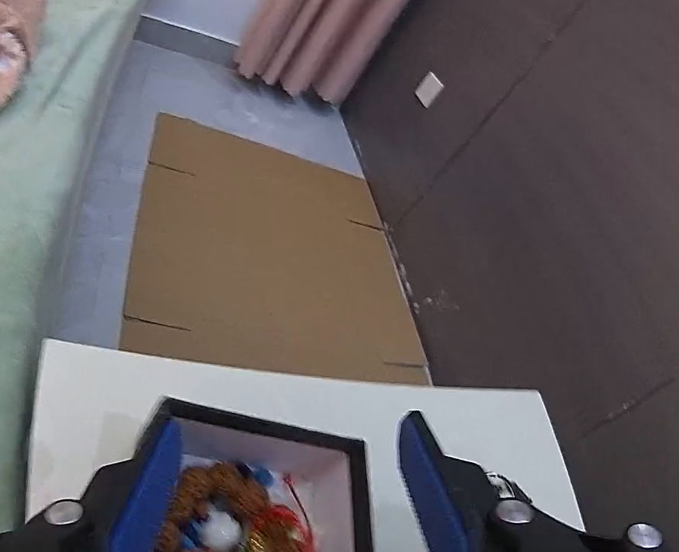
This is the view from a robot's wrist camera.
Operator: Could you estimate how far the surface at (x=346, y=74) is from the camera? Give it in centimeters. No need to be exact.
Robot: 159 cm, roughly.
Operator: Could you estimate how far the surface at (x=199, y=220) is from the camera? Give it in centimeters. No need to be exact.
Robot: 101 cm, roughly.
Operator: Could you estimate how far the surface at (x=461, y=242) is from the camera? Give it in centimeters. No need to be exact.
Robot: 110 cm, roughly.
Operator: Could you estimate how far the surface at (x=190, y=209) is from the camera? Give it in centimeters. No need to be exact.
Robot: 101 cm, roughly.
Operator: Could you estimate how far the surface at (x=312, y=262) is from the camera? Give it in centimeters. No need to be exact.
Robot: 112 cm, roughly.
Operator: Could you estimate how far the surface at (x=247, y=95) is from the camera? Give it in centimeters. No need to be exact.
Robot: 150 cm, roughly.
